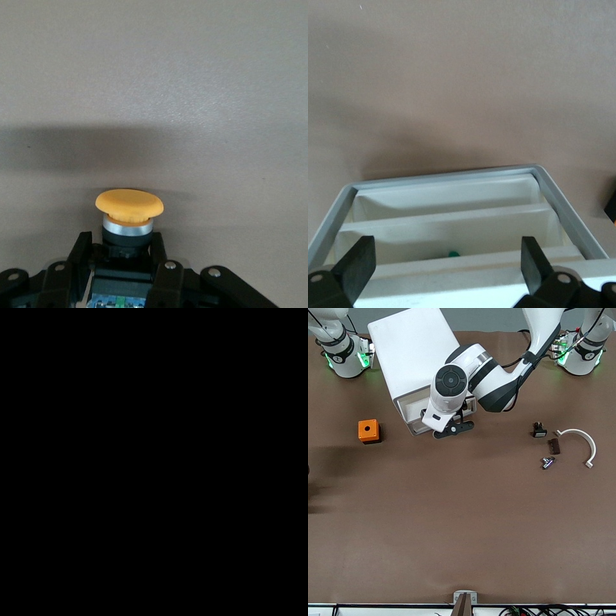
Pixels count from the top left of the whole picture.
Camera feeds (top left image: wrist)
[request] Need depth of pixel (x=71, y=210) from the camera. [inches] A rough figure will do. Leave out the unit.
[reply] 6
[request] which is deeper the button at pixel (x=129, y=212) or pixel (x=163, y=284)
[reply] button at pixel (x=129, y=212)
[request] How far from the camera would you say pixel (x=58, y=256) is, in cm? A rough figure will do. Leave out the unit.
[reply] 15
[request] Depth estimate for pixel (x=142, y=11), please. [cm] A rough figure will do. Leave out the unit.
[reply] 14
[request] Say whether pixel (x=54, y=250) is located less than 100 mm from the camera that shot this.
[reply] no
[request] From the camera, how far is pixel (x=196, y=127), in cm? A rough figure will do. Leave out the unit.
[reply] 15
